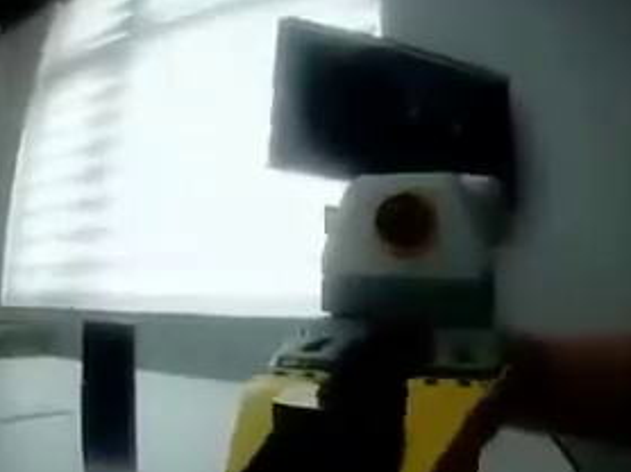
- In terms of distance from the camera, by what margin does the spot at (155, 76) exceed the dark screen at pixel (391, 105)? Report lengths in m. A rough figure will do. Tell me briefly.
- Just about 0.8 m.
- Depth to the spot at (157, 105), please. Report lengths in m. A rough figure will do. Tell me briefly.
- 1.8 m from the camera.
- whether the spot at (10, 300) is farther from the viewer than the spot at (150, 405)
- yes
